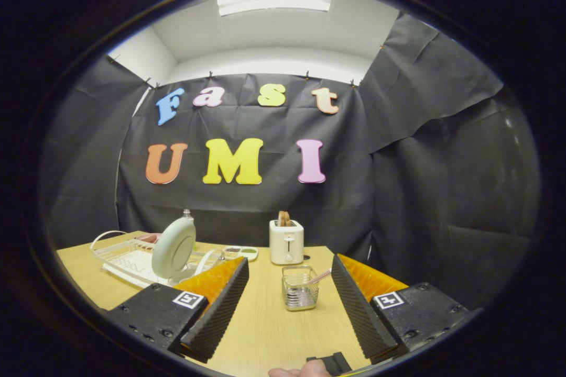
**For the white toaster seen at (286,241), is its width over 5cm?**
yes

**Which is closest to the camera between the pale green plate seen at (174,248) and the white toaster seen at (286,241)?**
the pale green plate

